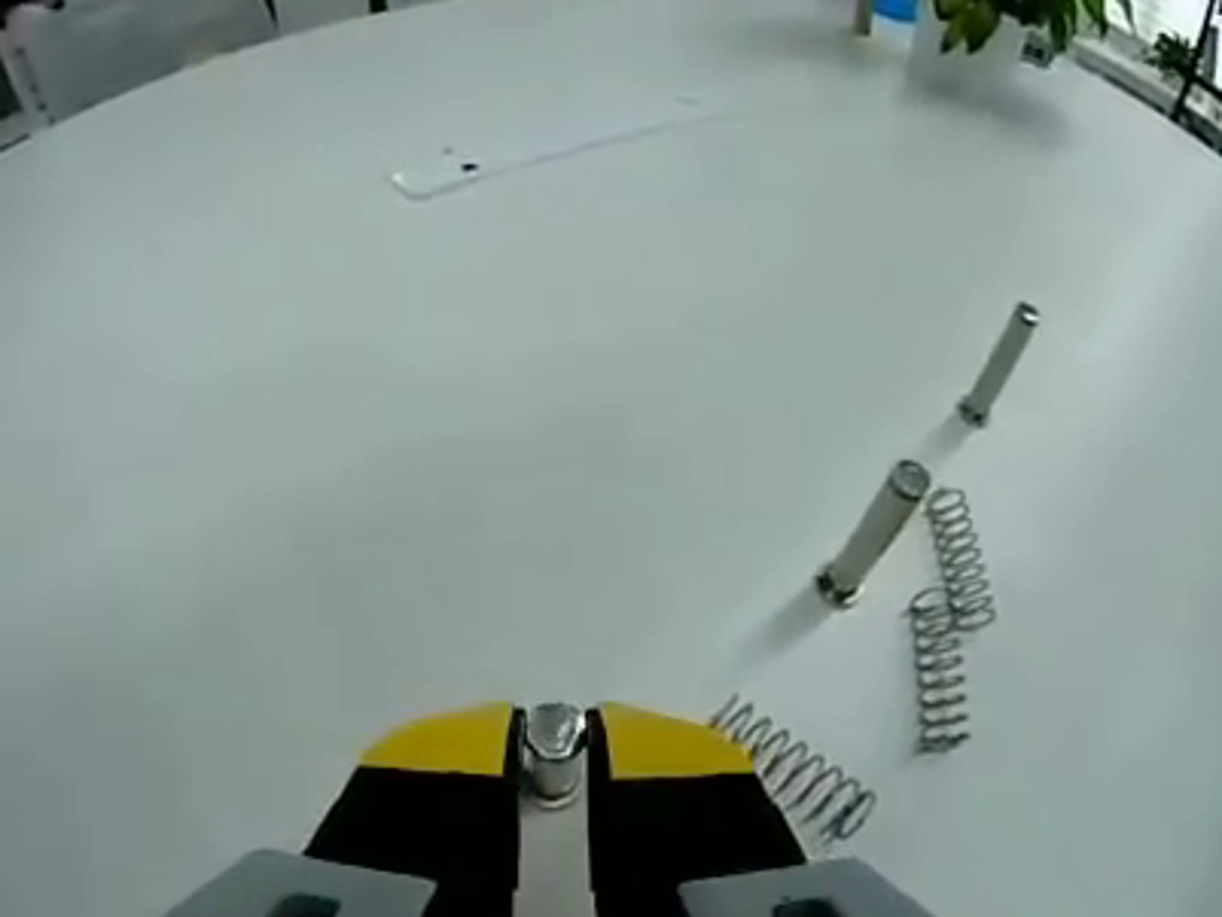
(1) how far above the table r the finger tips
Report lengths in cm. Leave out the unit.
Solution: 5.2
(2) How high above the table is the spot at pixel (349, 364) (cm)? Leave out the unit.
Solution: 0.0
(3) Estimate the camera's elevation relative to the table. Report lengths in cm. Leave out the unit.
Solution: 17.6
